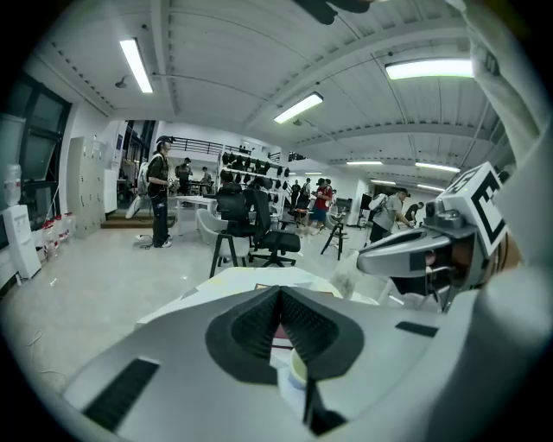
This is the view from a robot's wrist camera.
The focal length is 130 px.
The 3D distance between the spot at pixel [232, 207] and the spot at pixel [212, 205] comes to 0.38 m.
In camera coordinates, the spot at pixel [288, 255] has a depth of 2.22 m.
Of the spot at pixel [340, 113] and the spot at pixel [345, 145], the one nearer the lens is the spot at pixel [340, 113].
